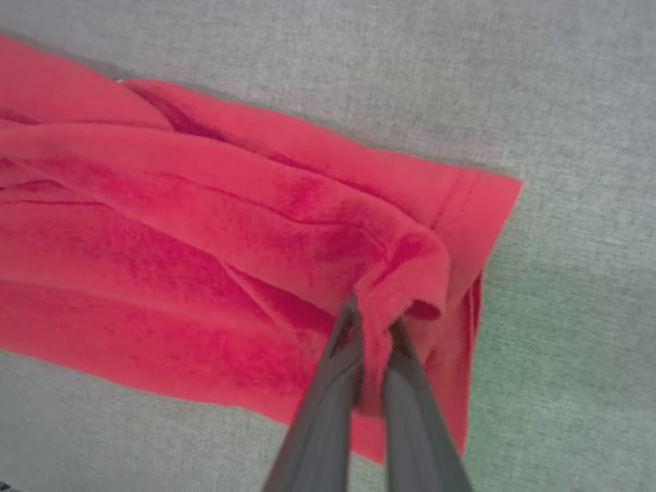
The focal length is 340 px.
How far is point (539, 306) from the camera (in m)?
0.116
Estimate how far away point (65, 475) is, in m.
0.166
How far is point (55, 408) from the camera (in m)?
0.163
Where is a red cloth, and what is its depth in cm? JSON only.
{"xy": [161, 226], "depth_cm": 12.2}
